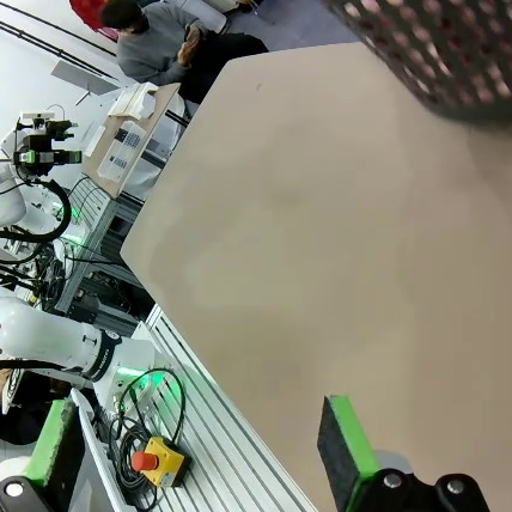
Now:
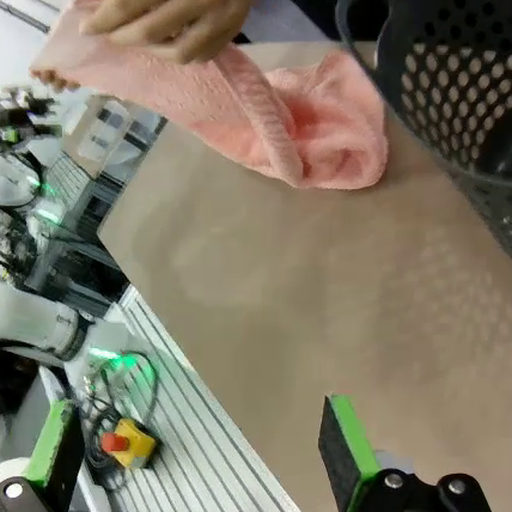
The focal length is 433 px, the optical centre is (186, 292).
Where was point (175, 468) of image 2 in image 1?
[205, 484]
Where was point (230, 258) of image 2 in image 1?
[250, 268]
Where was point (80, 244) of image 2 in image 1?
[105, 265]
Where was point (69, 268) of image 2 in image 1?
[97, 290]
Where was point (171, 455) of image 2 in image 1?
[201, 471]
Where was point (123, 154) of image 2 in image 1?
[143, 174]
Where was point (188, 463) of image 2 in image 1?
[218, 479]
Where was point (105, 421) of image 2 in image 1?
[136, 441]
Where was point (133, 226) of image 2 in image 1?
[153, 242]
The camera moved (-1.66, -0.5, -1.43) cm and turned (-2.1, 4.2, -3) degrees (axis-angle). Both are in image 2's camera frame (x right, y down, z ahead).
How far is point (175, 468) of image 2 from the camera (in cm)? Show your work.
Same point in image 1: (205, 484)
Lens distortion: too large to triangulate
Depth by eye ~ 77.7 cm
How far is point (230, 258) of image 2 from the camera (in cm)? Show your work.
Same point in image 1: (250, 268)
Lens distortion: small
Corrected for the turn = (250, 268) rotated by (2.1, -4.2, 3) degrees = (220, 255)
Disparity in x = 220 - 230 = -10 px
Pixels from centre = 220 - 186 = 34 px
Depth = (focal length * move right - pixels from centre * move ahead) / disparity = (433 * (-1.66) - 34 * (-1.43)) / (-10) = (-718.78 - (-48.62)) / (-10) = -670.16 / (-10) = 67.0 cm
